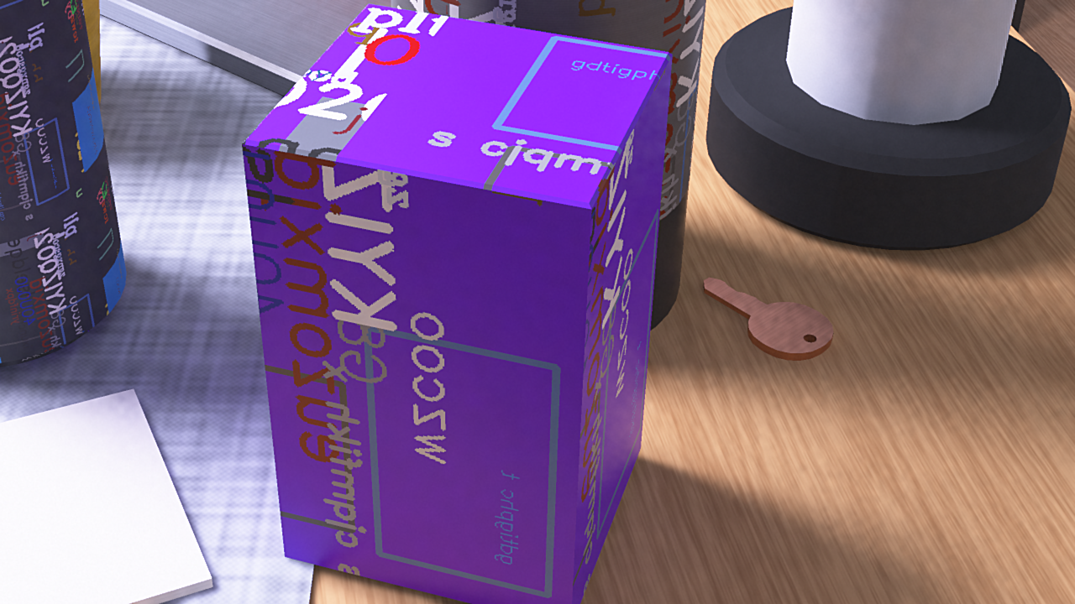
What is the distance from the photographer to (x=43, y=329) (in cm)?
44.9

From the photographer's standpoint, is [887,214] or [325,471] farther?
[887,214]

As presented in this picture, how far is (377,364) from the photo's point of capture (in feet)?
1.150

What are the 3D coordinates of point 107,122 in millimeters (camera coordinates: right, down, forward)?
(-154, -64, 569)

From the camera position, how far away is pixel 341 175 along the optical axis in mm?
324

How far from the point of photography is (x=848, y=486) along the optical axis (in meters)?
0.427

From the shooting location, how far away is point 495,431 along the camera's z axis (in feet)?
1.153

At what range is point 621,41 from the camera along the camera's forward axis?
1.346 ft

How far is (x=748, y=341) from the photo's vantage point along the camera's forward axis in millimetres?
478

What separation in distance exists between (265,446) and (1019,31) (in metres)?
2.356

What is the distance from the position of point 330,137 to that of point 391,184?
0.059 feet

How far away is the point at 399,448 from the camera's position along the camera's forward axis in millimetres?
364

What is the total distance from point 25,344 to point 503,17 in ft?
0.545

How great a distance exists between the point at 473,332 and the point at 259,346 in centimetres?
14.7

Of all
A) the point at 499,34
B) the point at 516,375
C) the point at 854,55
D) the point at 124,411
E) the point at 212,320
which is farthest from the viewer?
the point at 854,55

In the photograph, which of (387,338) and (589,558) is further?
(589,558)

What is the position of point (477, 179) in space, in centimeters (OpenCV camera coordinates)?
(-1.2, -2.4, 31.6)

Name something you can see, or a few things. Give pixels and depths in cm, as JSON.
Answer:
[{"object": "box", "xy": [458, 299], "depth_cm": 33.3}]
